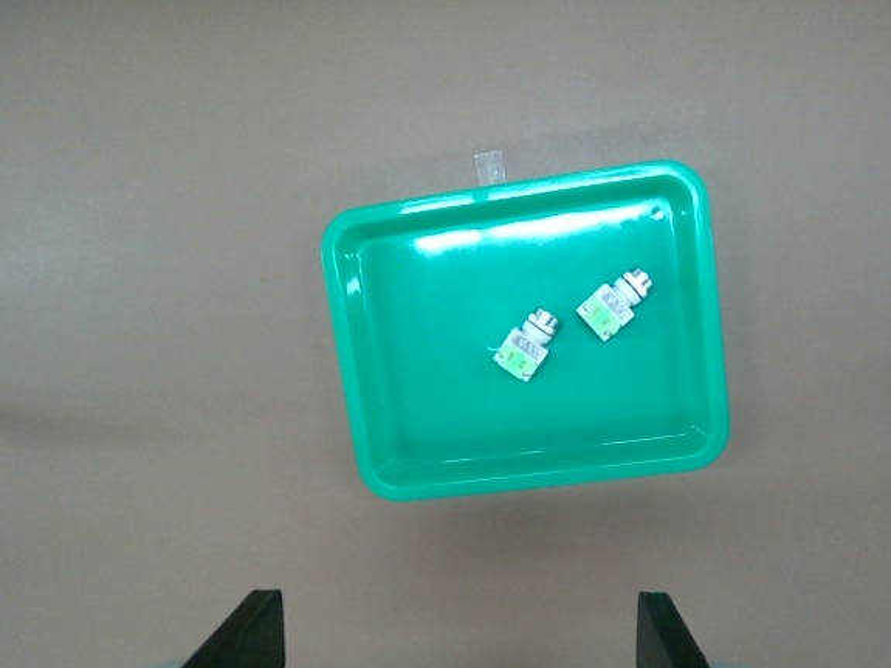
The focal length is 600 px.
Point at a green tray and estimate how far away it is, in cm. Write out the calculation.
Position in the image: (467, 279)
Edge pixels: (340, 365), (718, 308)
Apparent size = √((718 - 340)² + (365 - 308)²) = 382 px
Physical size ≈ 32.8 cm
Depth = focal length × physical size / apparent size = 600 × 32.8 / 382 = 51.5 cm
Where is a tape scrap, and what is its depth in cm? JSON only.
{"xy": [491, 161], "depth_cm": 52.3}
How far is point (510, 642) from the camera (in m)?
0.609
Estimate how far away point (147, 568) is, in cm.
62.9
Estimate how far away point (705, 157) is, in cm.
50.8
